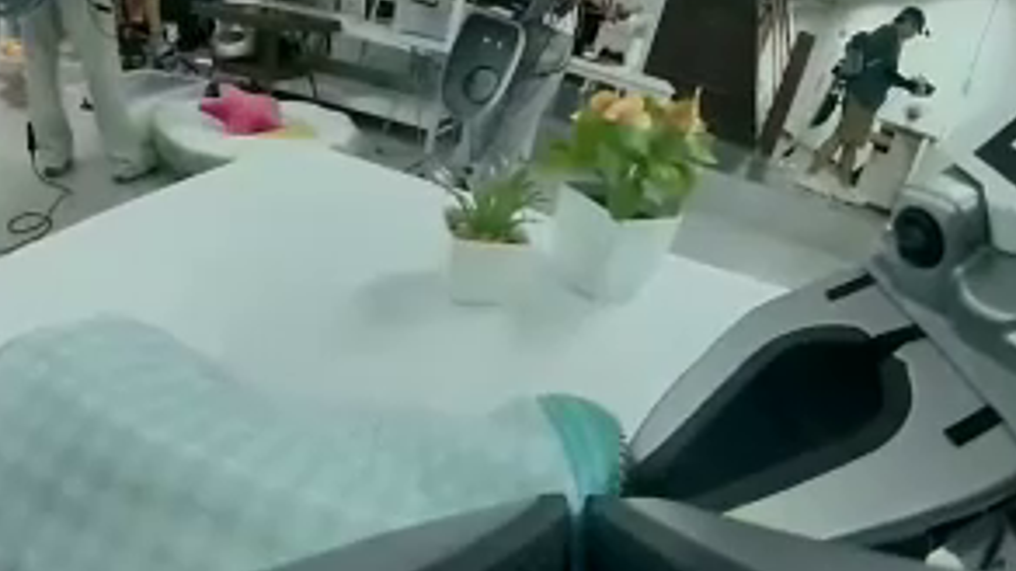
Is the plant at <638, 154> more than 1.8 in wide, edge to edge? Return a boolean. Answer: True
